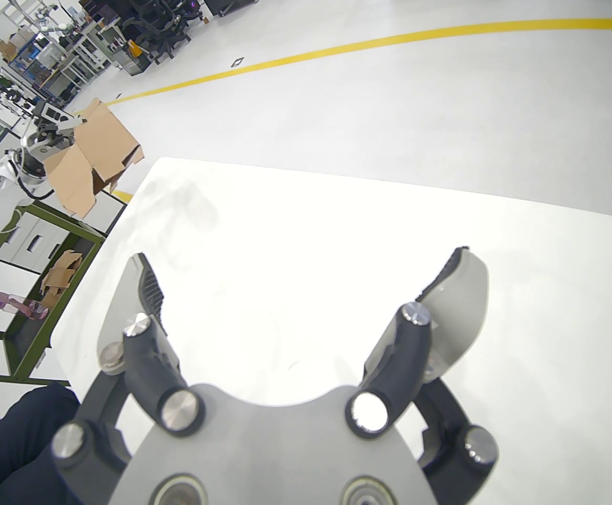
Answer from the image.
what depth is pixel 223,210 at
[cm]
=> 51.2
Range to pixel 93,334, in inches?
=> 20.0
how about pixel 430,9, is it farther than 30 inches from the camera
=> Yes
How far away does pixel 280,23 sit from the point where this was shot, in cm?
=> 219.4
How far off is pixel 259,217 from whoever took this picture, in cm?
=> 46.6
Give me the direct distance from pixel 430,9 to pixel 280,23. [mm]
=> 1433
